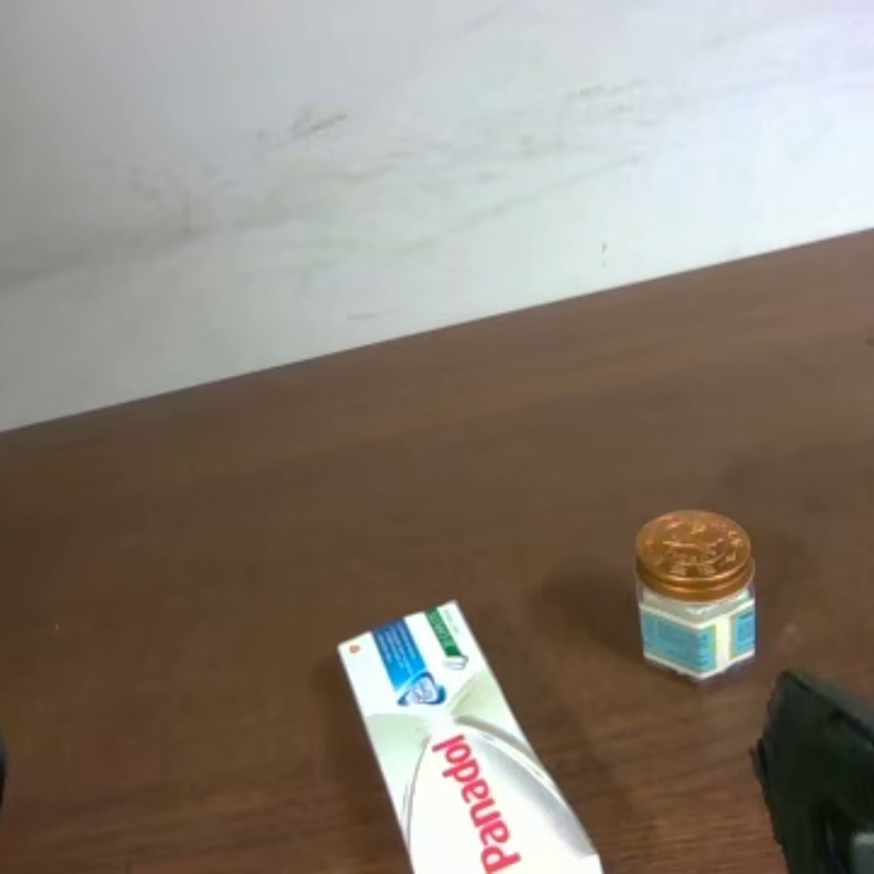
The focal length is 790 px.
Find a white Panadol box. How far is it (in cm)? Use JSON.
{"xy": [486, 816], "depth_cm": 23.4}
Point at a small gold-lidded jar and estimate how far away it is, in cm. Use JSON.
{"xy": [690, 545], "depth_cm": 27.8}
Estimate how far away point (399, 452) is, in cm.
48.5
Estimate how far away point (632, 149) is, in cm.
56.8
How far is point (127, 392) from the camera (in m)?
0.660
